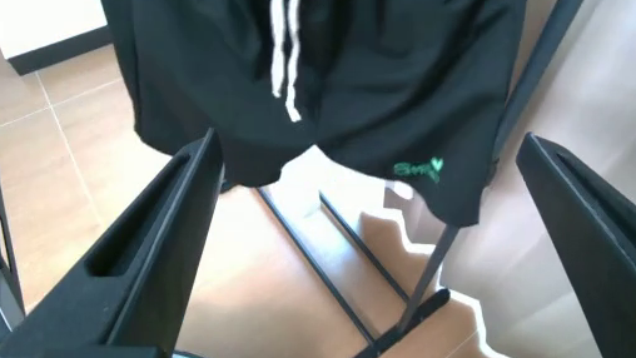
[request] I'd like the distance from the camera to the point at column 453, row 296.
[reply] ~1.237 meters
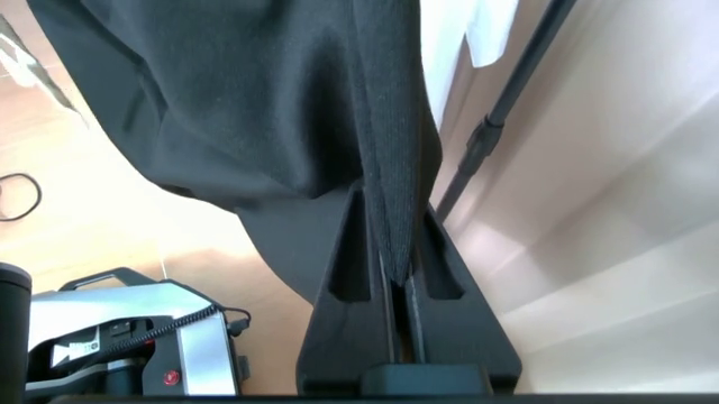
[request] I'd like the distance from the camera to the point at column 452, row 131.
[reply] ~0.853 meters
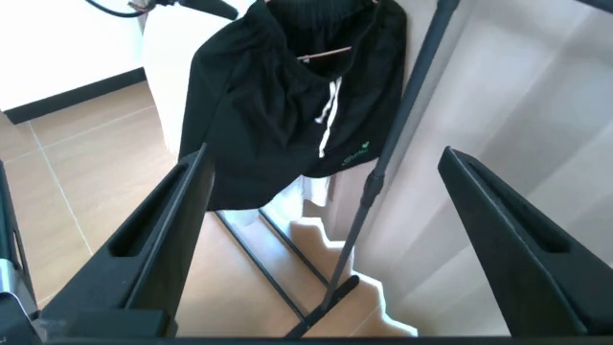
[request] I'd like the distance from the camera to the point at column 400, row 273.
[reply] ~1.086 meters
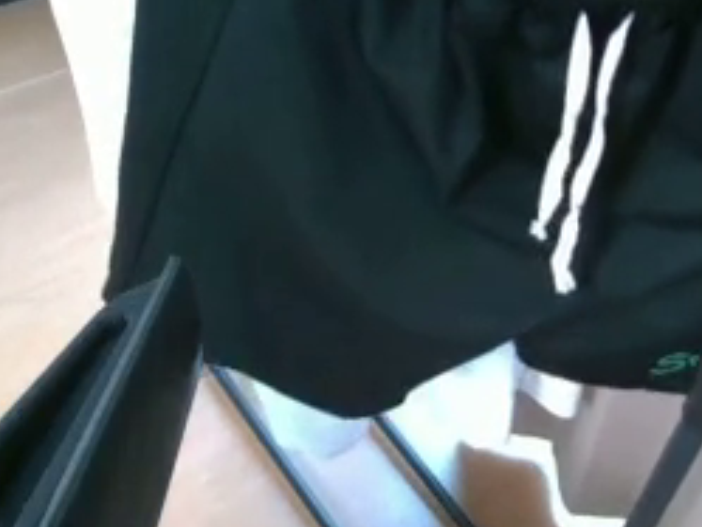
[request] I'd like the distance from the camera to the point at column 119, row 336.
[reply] ~0.136 meters
